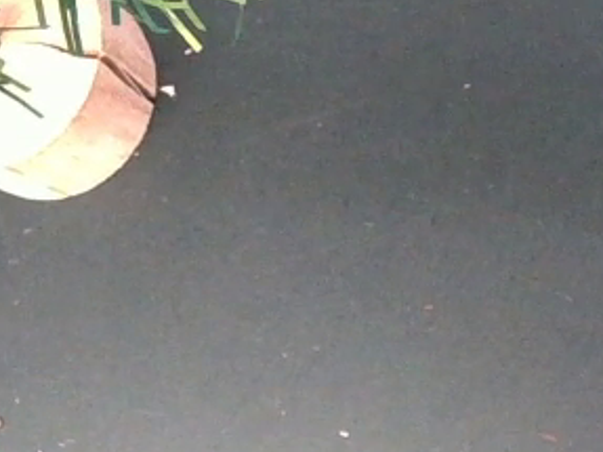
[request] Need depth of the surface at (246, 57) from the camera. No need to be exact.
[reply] 35 centimeters
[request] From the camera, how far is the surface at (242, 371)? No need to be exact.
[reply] 33 centimeters
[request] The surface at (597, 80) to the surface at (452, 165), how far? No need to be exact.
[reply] 6 centimeters
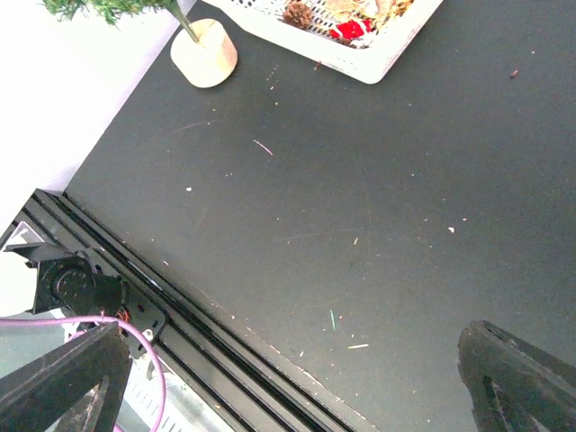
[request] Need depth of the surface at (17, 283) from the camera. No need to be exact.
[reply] 36 centimeters
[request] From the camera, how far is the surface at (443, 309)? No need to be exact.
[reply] 37 centimeters
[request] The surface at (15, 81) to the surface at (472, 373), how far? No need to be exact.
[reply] 72 centimeters
